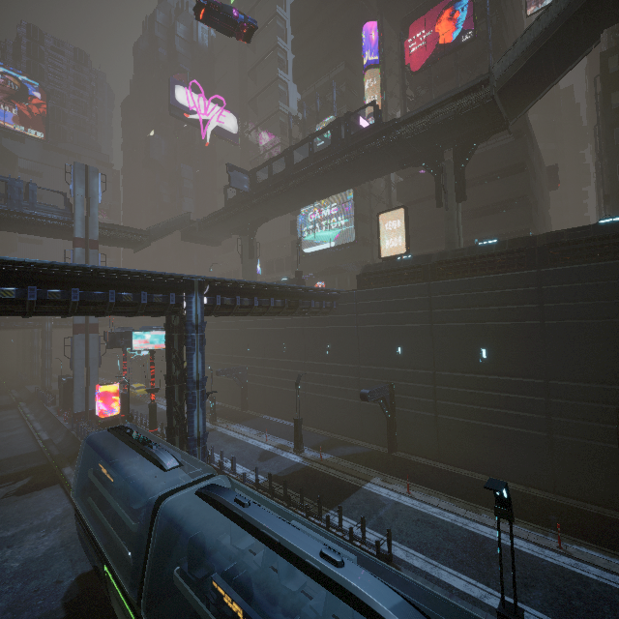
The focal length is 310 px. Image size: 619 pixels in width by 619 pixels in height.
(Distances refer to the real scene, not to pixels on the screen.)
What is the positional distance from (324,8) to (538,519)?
196 feet

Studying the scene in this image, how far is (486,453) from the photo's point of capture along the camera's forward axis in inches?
734

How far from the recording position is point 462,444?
19.5 meters

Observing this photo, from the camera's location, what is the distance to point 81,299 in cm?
1306

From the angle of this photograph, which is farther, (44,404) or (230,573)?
(44,404)

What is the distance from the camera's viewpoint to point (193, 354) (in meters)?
16.5

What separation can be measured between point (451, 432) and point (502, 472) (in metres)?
3.25

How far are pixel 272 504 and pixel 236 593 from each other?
35.0 ft

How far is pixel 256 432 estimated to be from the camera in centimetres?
2719

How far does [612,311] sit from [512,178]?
665 inches

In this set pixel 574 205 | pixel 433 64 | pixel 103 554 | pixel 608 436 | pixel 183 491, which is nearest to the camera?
pixel 183 491

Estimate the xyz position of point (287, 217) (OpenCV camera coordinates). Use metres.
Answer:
(-3.71, -15.75, 52.78)

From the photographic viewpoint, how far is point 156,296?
15281 millimetres

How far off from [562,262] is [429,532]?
15.1m

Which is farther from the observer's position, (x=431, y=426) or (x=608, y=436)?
(x=431, y=426)

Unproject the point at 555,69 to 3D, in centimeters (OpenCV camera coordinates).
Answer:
(1572, -1535, 1977)

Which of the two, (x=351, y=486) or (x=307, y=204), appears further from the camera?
(x=307, y=204)

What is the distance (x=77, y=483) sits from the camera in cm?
1367

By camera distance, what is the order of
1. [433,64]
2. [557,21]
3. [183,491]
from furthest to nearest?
[433,64] > [557,21] > [183,491]

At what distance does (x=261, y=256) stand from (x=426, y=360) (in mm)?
41999

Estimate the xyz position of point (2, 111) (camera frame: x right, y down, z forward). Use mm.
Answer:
(-76771, -49447, 77375)

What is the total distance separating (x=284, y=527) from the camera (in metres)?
6.51

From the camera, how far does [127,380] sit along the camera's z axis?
83.0ft
